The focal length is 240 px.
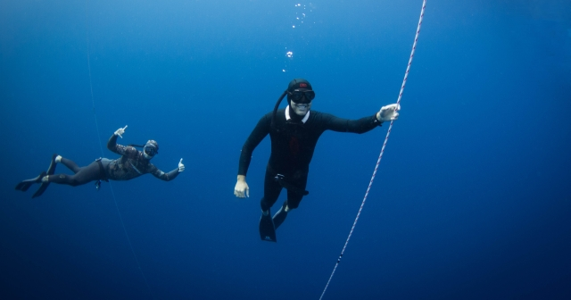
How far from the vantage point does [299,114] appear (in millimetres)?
2514

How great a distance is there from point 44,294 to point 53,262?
146 centimetres

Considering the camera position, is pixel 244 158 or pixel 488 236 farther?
pixel 488 236

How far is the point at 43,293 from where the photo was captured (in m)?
9.88

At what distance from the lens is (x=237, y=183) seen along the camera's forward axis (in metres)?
2.76

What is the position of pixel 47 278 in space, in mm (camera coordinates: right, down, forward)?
(-10220, 5503, 10445)

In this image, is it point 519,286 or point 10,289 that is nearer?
point 10,289

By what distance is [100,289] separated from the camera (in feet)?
32.8

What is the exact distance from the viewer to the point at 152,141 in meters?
4.98

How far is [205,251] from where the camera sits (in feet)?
38.6

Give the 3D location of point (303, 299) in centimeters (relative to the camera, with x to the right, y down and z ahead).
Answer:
(79, 648, 1053)

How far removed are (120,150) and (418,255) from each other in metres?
13.8

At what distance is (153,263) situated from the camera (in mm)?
10789

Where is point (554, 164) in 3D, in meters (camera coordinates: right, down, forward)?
(13.52, 0.74, 12.21)

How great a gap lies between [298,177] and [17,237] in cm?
1664

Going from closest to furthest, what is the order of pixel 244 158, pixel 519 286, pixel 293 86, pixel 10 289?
pixel 293 86, pixel 244 158, pixel 10 289, pixel 519 286

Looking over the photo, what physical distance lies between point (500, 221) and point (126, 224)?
65.1 feet

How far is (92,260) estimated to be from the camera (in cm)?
1084

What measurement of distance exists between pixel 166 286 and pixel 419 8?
15.1 meters

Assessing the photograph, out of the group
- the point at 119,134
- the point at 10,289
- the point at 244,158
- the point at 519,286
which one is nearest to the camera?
the point at 244,158

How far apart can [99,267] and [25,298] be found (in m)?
2.33

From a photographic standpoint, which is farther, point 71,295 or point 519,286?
point 519,286

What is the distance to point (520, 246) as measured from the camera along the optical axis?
46.5ft
